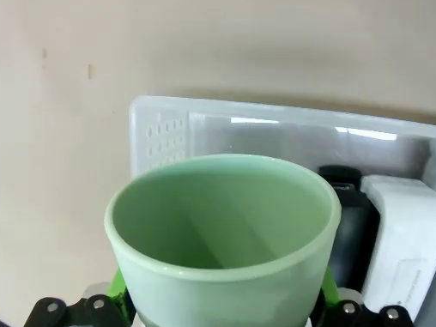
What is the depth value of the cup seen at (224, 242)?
5.4 inches

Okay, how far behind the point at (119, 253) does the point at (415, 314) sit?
3.2 inches

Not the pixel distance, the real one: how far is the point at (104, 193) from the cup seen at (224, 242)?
7.5 inches

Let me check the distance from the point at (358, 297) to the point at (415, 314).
4.6 inches

